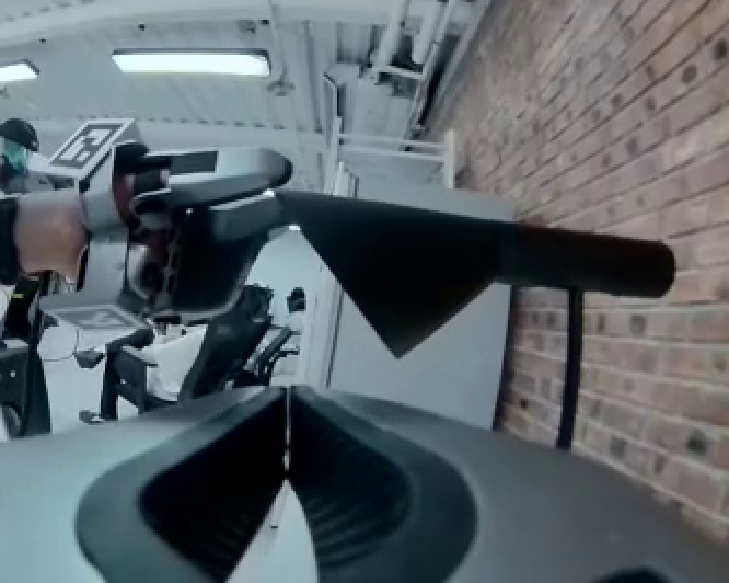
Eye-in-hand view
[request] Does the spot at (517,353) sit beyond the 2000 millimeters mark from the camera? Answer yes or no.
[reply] No
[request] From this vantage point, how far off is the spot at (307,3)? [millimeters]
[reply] 1420 millimeters
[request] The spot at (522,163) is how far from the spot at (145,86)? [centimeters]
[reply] 341.1 centimeters
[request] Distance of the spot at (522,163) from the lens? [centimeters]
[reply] 106.1 centimeters
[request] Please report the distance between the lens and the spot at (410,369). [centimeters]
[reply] 94.1 centimeters
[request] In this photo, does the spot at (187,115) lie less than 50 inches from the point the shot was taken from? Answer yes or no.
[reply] No
